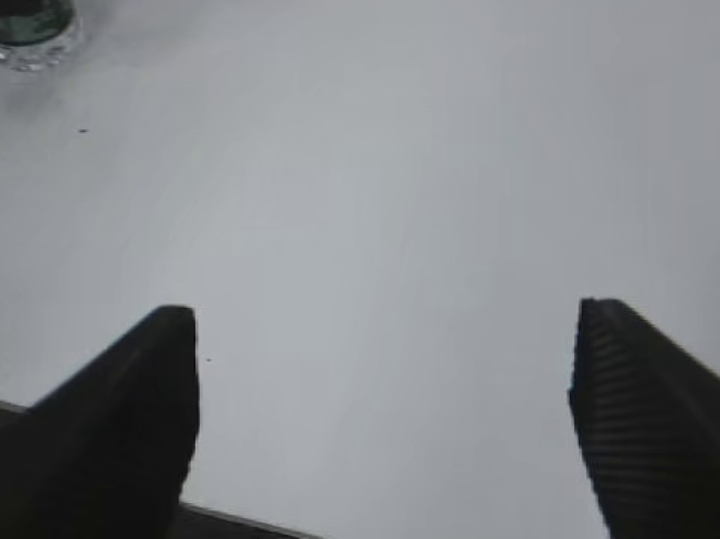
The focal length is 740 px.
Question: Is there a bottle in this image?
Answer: yes

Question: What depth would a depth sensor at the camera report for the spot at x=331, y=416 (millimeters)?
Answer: 387

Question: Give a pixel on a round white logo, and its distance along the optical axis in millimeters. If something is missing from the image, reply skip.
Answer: skip

